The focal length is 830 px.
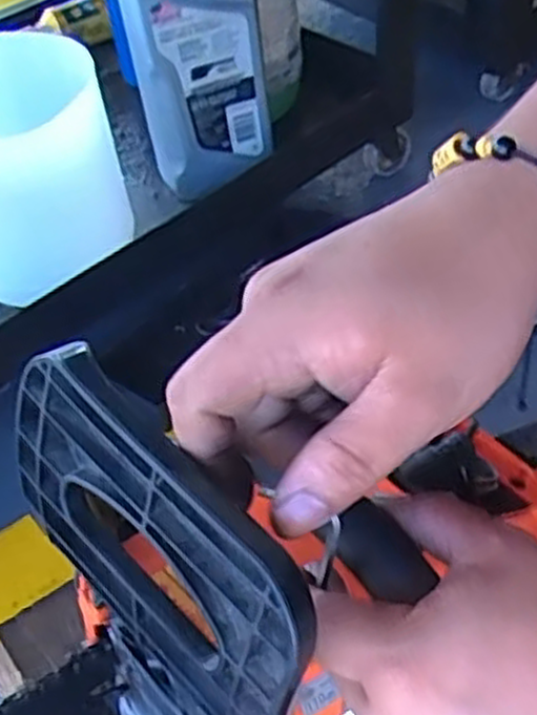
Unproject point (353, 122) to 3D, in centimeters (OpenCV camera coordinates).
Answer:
(8.1, -21.8, 83.0)

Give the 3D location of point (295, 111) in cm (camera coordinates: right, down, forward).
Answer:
(2.8, -24.5, 89.6)

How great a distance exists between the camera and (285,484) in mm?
252

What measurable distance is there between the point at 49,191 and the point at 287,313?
0.467 m

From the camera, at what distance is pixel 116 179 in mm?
694

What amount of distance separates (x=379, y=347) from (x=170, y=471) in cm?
7.4

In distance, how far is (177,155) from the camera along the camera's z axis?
0.775 metres

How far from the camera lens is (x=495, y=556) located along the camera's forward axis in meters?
0.252

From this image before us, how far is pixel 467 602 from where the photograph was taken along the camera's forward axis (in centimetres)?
23.9

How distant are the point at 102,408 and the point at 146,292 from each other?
0.456 m

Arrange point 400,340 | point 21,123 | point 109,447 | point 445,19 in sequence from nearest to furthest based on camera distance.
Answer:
point 400,340
point 109,447
point 21,123
point 445,19

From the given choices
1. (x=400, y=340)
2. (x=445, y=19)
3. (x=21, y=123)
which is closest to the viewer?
(x=400, y=340)

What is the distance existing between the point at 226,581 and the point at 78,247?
0.518m

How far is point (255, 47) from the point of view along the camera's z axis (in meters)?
0.755

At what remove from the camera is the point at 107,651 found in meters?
0.404

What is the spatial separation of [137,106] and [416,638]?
2.599ft

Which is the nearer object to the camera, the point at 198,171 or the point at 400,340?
the point at 400,340

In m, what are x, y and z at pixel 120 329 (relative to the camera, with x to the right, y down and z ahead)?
(-0.125, -0.021, 0.711)

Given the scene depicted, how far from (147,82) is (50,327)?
227 mm

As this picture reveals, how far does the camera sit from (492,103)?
100.5cm

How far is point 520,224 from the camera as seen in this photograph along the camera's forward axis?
0.842 feet

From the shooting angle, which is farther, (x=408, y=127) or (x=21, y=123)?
(x=408, y=127)
